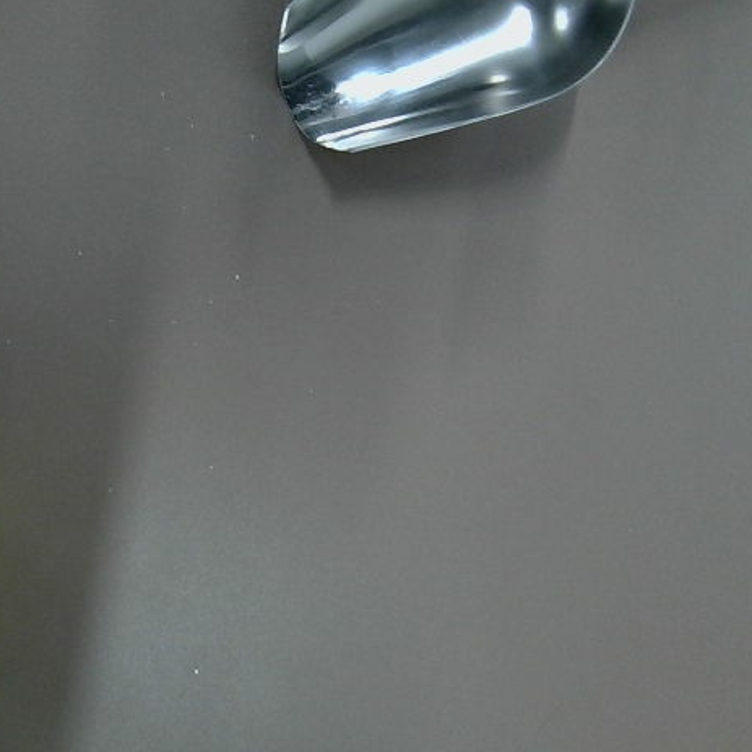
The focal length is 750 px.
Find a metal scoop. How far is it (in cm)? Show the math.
Position in the image: (453, 52)
Opposite edges: (276, 61), (603, 61)
Size in the image = 603 - 276 = 327 px
True size ≈ 13.3 cm
Distance from the camera = focal length * true size / size in the image = 750 * 13.3 / 327 = 30.5 cm
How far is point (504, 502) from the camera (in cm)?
34.6
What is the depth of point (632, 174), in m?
0.343
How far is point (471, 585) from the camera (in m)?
0.347
